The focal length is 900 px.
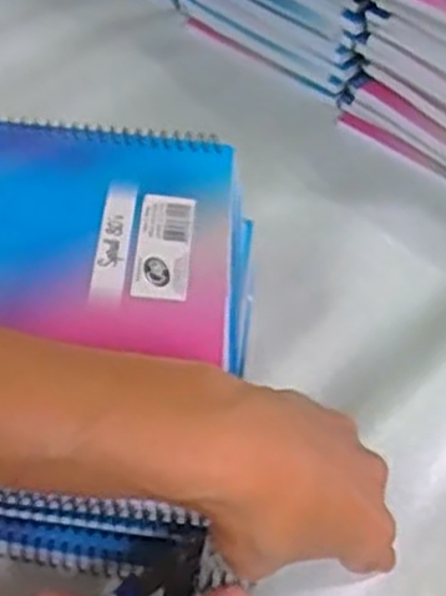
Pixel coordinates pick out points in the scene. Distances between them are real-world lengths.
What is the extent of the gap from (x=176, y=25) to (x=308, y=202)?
0.227 m

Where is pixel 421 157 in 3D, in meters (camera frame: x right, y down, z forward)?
(0.142, -0.100, 0.639)

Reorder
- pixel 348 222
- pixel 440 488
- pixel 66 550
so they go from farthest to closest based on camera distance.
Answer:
1. pixel 348 222
2. pixel 440 488
3. pixel 66 550

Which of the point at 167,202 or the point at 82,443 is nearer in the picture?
the point at 82,443

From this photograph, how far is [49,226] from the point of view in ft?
1.307

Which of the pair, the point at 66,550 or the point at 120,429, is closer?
the point at 120,429

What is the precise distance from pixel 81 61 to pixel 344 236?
0.261 metres

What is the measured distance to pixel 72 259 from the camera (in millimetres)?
387

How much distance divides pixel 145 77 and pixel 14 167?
27.5 cm

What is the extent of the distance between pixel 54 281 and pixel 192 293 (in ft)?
0.192

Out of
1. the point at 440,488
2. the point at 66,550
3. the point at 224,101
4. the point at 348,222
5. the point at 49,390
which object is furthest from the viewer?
the point at 224,101

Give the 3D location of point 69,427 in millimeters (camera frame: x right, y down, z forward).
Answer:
(-45, 38, 263)

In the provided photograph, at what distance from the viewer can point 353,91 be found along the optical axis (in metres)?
0.658

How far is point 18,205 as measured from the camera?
40.3 cm

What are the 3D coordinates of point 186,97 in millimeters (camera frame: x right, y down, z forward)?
(-27, -148, 660)

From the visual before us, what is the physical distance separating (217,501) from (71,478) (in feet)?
0.156

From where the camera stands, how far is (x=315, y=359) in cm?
50.8

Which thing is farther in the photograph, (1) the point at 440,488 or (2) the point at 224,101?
(2) the point at 224,101

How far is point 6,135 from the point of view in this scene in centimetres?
43.0

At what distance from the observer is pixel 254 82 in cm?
68.8

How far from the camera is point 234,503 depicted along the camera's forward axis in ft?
0.941

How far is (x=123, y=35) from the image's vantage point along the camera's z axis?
2.356 feet

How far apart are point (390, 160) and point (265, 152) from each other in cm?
9.1
